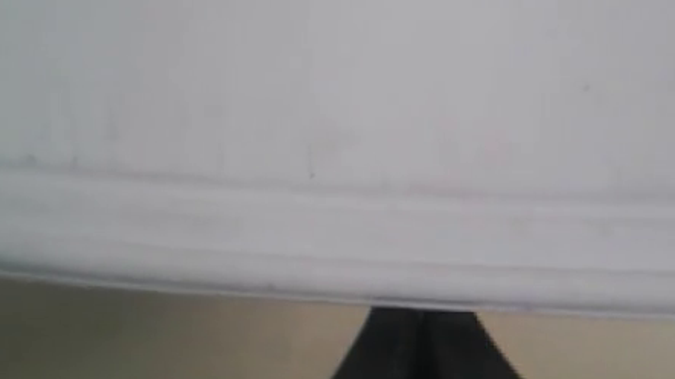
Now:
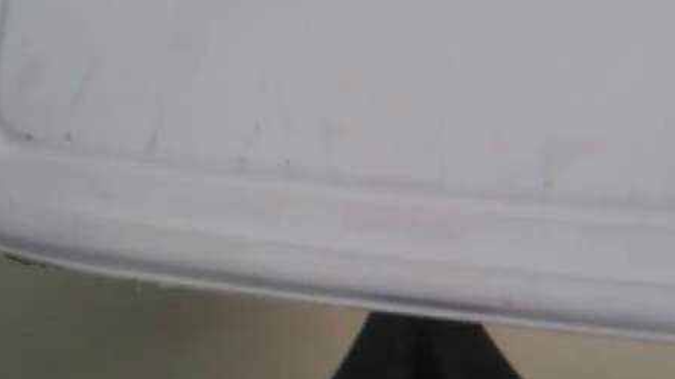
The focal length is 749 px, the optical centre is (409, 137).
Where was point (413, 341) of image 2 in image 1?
on the gripper
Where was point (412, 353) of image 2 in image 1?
on the gripper
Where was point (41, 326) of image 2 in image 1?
out of view
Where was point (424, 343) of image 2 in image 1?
on the gripper
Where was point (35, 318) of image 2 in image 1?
out of view
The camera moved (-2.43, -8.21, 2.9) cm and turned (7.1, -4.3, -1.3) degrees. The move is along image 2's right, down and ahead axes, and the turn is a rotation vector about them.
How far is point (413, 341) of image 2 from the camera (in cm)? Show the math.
In image 1: it moves with the camera, so can't triangulate
Depth by eye ~ 9.8 cm
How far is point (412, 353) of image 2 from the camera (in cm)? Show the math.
In image 1: it moves with the camera, so can't triangulate
Depth by eye ~ 9.6 cm
